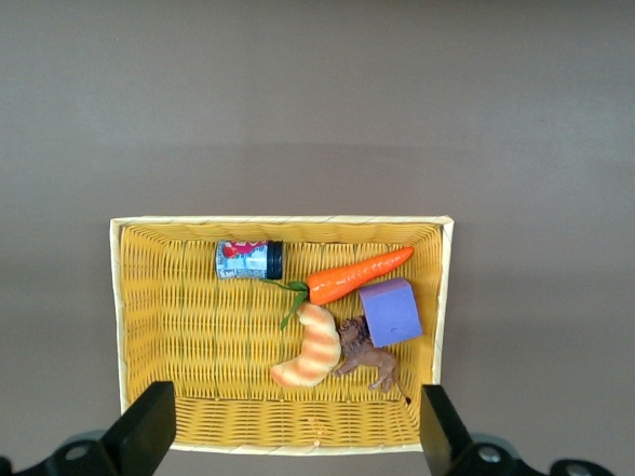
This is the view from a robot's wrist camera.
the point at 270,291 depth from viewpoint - 54.8 cm
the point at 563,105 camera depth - 52.0 cm
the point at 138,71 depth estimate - 52.1 cm
